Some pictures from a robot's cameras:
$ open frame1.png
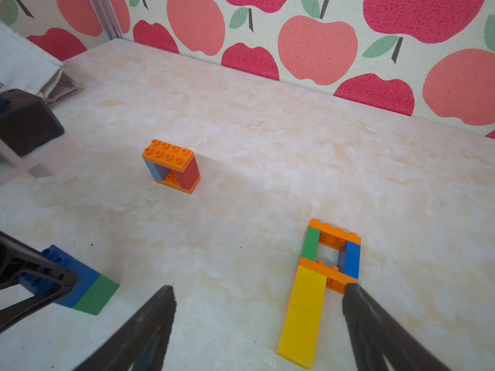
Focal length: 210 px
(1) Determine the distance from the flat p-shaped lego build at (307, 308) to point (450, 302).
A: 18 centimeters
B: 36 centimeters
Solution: A
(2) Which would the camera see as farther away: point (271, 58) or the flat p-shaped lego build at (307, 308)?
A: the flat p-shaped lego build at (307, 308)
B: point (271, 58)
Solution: B
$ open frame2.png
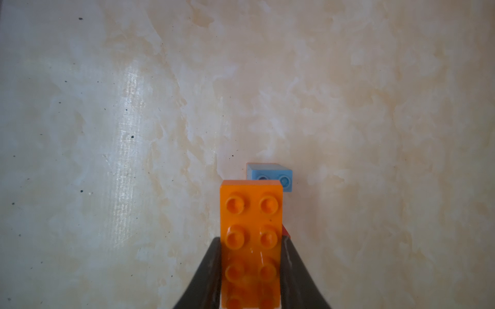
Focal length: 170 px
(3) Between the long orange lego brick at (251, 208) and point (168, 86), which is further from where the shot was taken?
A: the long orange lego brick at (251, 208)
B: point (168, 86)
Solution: B
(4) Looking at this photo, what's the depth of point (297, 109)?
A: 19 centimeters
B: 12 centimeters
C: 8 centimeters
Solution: A
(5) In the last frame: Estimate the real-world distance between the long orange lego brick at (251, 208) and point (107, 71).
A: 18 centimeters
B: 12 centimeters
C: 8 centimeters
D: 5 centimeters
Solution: A
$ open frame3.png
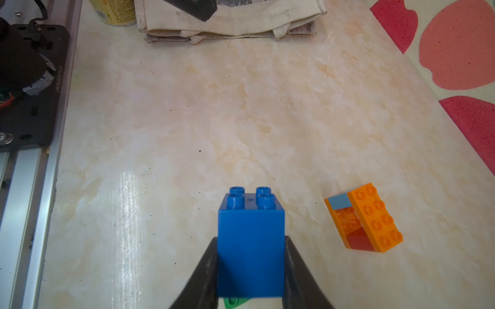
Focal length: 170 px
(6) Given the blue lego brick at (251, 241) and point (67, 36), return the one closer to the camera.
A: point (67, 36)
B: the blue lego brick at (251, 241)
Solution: B
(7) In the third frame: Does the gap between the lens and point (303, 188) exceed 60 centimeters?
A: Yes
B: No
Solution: B
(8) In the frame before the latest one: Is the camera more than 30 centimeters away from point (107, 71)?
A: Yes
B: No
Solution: B
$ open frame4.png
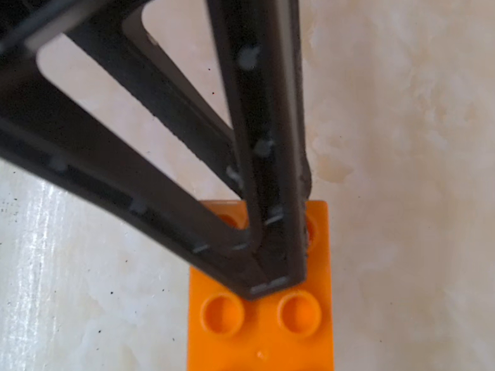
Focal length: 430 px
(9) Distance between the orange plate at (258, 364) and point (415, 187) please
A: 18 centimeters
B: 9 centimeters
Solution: A
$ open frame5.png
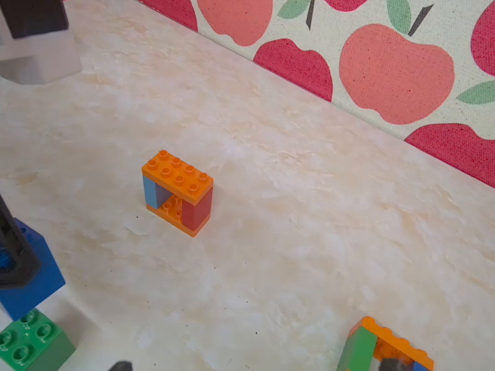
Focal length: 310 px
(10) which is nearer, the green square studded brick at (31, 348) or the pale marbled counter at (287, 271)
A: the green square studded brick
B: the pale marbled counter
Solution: A
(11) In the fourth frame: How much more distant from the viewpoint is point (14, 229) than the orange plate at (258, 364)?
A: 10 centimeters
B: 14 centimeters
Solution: B
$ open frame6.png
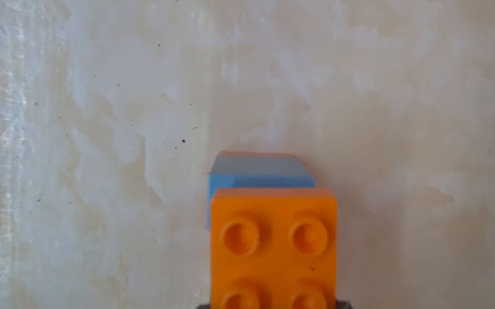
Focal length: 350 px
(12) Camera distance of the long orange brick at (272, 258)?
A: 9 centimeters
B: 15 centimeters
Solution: A
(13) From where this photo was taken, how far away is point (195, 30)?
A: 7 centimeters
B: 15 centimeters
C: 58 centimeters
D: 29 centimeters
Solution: B
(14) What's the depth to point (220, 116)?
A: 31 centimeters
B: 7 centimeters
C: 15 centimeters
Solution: C
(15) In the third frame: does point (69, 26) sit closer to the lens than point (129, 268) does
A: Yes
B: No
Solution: B
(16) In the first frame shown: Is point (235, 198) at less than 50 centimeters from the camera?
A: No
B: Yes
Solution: B
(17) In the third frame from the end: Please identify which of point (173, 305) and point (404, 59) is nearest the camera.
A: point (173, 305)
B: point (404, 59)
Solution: A
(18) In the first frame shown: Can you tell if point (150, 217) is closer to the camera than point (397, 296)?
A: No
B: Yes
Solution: A
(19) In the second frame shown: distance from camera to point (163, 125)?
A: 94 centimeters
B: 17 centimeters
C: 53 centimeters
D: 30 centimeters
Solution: B
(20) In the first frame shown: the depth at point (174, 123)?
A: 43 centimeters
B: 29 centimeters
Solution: A
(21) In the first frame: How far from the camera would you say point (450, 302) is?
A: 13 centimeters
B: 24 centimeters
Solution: B
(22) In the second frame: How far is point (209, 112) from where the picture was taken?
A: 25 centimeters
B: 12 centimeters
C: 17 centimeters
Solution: C
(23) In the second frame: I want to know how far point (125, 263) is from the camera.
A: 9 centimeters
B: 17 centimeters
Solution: B
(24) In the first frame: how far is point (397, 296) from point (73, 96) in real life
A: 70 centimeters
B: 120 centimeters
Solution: A
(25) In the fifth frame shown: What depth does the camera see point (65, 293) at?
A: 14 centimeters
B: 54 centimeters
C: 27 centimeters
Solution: C
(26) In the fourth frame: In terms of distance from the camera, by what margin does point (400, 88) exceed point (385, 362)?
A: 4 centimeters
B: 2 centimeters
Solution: A
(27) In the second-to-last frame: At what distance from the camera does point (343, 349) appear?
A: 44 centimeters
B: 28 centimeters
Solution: B
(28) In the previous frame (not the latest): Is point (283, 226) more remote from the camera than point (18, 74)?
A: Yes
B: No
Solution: A
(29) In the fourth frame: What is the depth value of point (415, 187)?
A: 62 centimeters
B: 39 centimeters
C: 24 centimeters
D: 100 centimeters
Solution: C
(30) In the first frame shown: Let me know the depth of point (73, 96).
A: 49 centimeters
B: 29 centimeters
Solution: A
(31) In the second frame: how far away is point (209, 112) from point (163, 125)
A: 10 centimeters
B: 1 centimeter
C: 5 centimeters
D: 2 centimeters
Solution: C
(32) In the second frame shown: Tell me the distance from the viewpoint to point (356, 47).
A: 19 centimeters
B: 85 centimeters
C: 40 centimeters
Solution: A
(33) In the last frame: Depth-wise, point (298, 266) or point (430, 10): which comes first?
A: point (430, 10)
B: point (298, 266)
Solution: B
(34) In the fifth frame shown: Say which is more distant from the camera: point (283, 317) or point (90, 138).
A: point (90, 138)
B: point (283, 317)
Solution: A
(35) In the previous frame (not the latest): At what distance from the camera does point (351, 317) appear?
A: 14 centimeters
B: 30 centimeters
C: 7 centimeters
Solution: B
